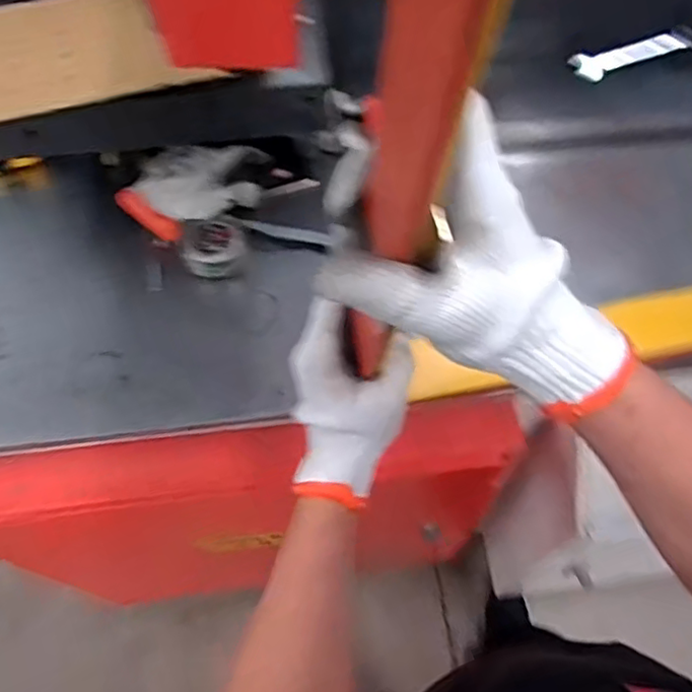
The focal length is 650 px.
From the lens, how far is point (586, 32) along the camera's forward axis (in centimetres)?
85.1

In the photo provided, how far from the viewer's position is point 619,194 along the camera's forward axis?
75.2 cm

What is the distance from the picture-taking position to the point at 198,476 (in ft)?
2.362

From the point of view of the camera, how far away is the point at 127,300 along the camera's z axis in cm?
69.0

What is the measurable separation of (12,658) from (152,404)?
991mm

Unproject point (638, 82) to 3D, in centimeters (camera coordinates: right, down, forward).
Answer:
(40.8, -36.4, 89.1)

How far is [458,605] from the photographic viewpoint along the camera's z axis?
138.1 centimetres

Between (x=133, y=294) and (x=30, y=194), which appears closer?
(x=133, y=294)

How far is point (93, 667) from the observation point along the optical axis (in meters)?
1.350

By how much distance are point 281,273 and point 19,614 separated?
116.1 centimetres

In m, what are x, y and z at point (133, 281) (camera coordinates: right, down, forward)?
(-0.223, -0.067, 0.701)

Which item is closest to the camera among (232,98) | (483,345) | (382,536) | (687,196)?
(483,345)

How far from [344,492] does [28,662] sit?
3.958 ft

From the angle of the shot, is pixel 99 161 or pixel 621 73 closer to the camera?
pixel 99 161

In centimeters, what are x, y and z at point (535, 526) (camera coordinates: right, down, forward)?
(36.9, 35.1, 122.4)

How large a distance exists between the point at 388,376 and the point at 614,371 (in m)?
0.162

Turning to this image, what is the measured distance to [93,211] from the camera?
0.764 metres

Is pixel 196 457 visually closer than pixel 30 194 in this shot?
Yes

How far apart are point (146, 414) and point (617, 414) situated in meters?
0.480

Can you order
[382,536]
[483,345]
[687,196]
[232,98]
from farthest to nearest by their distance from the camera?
[382,536]
[687,196]
[232,98]
[483,345]

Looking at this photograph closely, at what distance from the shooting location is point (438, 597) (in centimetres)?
140.2

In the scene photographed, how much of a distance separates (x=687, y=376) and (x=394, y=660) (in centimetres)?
89.3

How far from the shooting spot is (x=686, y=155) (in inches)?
30.80
